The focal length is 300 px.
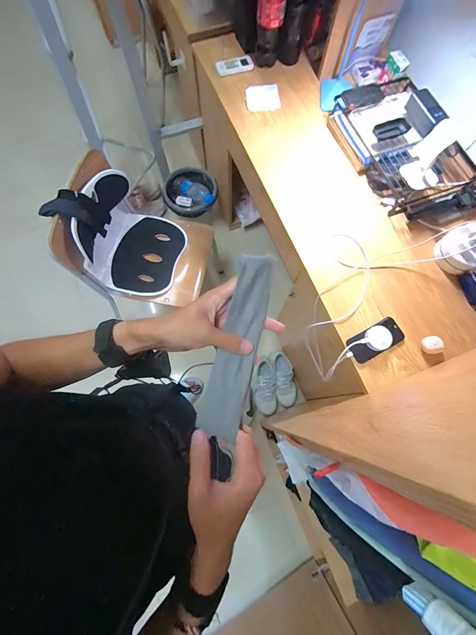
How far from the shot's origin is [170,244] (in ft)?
3.963

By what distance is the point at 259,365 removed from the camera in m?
1.379

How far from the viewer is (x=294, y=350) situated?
1393 mm

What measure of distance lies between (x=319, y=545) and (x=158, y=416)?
1043 millimetres

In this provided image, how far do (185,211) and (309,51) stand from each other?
2.493 feet

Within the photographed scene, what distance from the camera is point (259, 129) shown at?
986 millimetres

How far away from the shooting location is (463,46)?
2.681 ft

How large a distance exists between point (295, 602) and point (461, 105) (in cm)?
169.5

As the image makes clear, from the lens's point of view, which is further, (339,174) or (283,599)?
(283,599)

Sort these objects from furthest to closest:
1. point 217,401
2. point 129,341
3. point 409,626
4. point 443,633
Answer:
point 409,626 > point 129,341 > point 217,401 > point 443,633

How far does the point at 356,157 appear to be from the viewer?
0.899 meters

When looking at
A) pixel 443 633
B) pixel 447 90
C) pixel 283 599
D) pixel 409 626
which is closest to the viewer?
pixel 443 633

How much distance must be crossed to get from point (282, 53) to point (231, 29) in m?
0.201

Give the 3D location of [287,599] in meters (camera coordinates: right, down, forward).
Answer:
(0.180, 1.018, 1.071)

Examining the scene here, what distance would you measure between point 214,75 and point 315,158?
16.05 inches

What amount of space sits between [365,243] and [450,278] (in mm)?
247

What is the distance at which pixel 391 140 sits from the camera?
851mm

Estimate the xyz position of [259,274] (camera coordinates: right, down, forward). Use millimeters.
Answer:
(27, -54, 369)

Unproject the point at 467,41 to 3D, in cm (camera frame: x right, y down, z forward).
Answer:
(62.5, -75.0, 80.6)

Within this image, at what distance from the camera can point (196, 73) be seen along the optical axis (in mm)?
1219

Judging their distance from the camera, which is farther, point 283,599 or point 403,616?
point 283,599

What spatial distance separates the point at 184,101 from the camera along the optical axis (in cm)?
141.4

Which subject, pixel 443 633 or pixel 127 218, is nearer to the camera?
pixel 443 633
